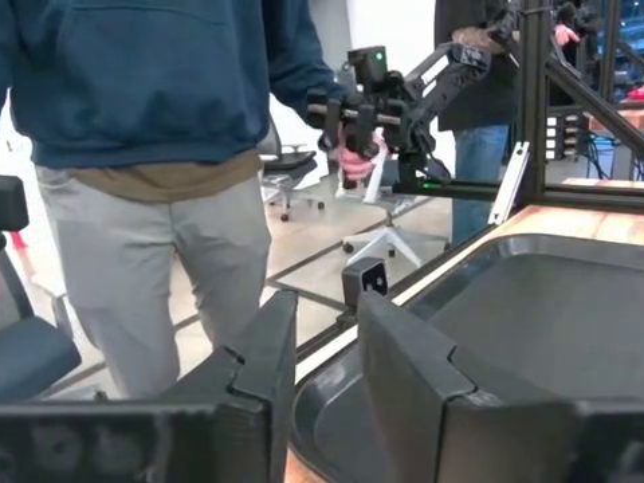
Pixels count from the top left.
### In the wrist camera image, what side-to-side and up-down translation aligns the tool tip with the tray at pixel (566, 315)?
Move the gripper 24.9 centimetres right and 15.6 centimetres down.

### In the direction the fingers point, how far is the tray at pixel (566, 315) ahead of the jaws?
Looks like 26.6 centimetres.

